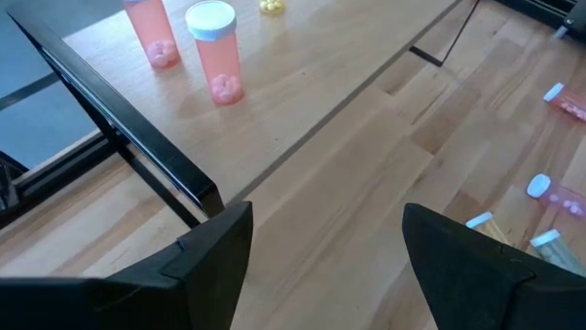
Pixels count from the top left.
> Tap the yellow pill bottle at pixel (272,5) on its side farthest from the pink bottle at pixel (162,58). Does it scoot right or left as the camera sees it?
left
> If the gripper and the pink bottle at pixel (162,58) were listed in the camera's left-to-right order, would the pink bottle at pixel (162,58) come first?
yes
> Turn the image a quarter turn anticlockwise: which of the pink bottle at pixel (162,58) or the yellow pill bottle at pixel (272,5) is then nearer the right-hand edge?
the pink bottle
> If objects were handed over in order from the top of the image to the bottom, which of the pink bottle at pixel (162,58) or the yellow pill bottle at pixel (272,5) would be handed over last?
the pink bottle
